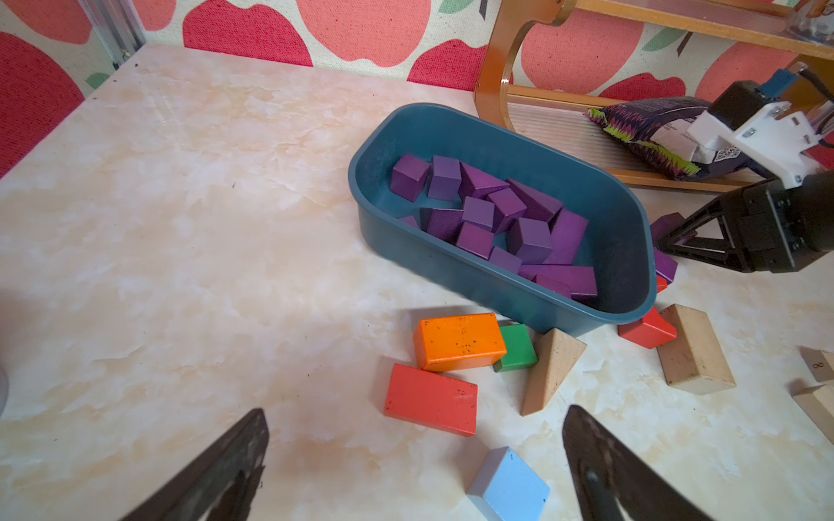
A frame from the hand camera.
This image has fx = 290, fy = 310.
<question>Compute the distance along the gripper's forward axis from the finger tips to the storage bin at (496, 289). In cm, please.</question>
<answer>I'd say 12.1 cm.</answer>
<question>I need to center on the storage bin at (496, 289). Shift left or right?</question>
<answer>It's right for the storage bin at (496, 289).</answer>
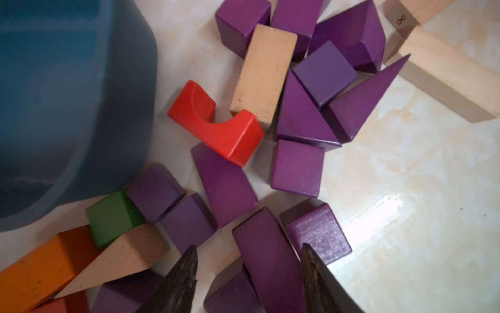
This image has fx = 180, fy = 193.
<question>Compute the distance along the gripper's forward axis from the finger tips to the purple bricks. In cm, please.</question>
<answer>I'd say 2.9 cm.</answer>
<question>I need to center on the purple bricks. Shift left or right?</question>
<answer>It's right for the purple bricks.</answer>
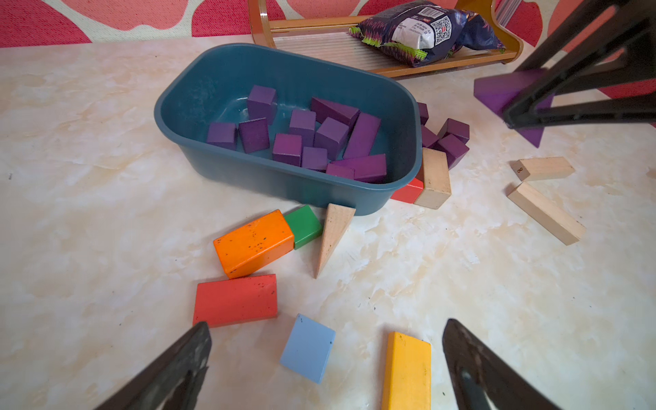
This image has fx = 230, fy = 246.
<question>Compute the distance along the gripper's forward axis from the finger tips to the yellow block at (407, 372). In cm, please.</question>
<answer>I'd say 3.2 cm.</answer>
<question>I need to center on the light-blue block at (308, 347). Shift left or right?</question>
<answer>It's left for the light-blue block at (308, 347).</answer>
